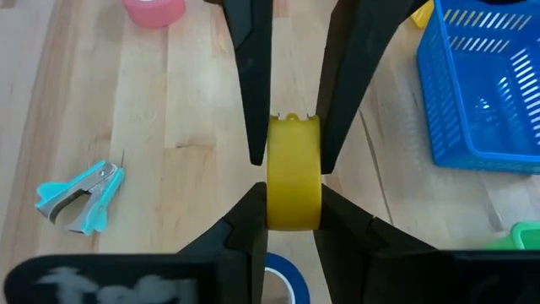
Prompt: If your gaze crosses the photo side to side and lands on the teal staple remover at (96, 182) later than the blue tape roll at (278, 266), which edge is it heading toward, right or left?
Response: left

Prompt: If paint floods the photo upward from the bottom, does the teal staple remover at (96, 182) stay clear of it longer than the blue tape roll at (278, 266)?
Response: yes

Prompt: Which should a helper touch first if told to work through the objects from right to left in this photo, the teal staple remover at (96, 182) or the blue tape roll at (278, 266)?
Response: the blue tape roll

